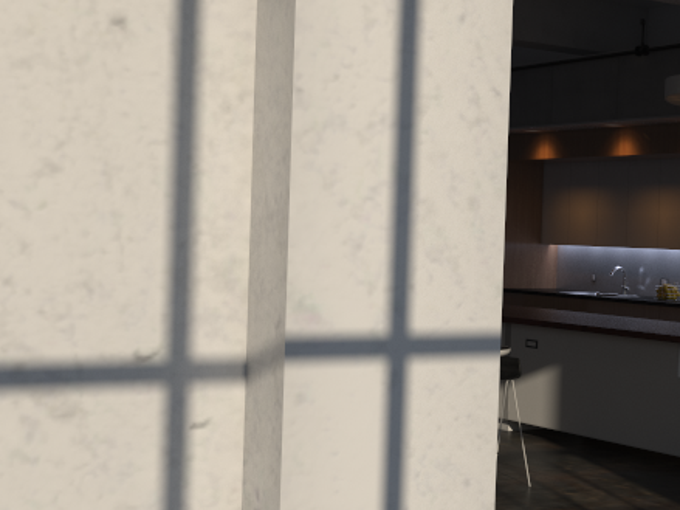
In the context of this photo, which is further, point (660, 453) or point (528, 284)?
point (528, 284)

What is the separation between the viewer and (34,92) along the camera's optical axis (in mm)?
2077

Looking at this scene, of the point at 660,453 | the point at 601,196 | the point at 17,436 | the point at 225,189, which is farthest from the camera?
the point at 601,196

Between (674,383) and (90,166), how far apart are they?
25.6 feet

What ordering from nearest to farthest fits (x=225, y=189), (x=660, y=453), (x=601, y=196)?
1. (x=225, y=189)
2. (x=660, y=453)
3. (x=601, y=196)

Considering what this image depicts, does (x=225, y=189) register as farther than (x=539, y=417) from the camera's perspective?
No

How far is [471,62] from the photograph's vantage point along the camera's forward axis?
2.27 m

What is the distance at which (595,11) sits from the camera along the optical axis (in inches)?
525

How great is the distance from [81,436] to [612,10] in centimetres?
1205

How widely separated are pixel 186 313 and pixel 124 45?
42 centimetres

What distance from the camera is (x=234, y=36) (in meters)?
2.22

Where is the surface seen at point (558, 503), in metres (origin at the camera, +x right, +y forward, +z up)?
(1.31, 8.17, -1.50)

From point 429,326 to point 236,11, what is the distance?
59 centimetres

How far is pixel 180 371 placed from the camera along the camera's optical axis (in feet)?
7.20

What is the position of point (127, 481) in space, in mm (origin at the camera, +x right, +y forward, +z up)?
(-318, 2159, -345)

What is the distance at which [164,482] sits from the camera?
2.19m

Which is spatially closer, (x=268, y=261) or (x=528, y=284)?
(x=268, y=261)

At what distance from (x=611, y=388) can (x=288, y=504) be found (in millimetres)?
8142

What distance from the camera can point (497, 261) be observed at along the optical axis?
2.31m

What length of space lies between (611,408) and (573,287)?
511cm

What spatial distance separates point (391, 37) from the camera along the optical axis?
2.20 meters

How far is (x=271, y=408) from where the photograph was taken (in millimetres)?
2163

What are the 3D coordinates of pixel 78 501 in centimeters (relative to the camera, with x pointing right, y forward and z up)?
(-38, 212, -37)
